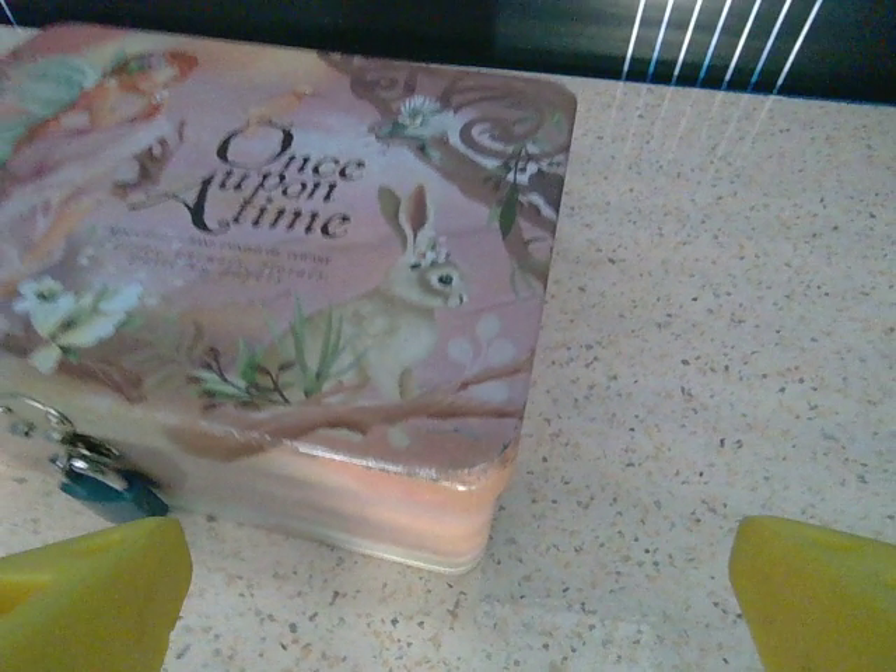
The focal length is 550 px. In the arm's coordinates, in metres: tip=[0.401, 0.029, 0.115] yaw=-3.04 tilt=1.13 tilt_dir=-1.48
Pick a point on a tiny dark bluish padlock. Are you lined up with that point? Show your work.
Tiny dark bluish padlock: at (119, 493)
Spot straight below the gripper: (451, 652)
Error right in the image: about -0.102 m
Error up in the image: about 0.037 m
Image right, in the arm's axes = (cos(yaw), sin(yaw)) = (cos(-3.04), sin(-3.04)) = (-0.995, -0.101)
Image up, in the arm's axes = (-sin(yaw), cos(yaw)) = (0.101, -0.995)
Move = error right * image right + error up * image up = -0.102 * (-0.995, -0.101) + 0.037 * (0.101, -0.995) = (0.105, -0.027) m
New position = tip + move = (0.401, 0.029) + (0.105, -0.027) = (0.506, 0.002) m
Distance to move = sqrt(0.105^2 + (-0.027)^2) = 0.108 m
Lined up (within 0.02 m)? 0.108 >= 0.02, so no
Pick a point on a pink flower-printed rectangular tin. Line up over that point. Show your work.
Pink flower-printed rectangular tin: at (275, 255)
Spot straight below the gripper: (451, 652)
Error right in the image: about -0.052 m
Error up in the image: about 0.089 m
Image right, in the arm's axes = (cos(yaw), sin(yaw)) = (cos(-3.04), sin(-3.04)) = (-0.995, -0.101)
Image up, in the arm's axes = (-sin(yaw), cos(yaw)) = (0.101, -0.995)
Move = error right * image right + error up * image up = -0.052 * (-0.995, -0.101) + 0.089 * (0.101, -0.995) = (0.061, -0.083) m
New position = tip + move = (0.401, 0.029) + (0.061, -0.083) = (0.462, -0.054) m
Distance to move = sqrt(0.061^2 + (-0.083)^2) = 0.103 m
Lined up already (within 0.02 m)? 0.103 >= 0.02, so no
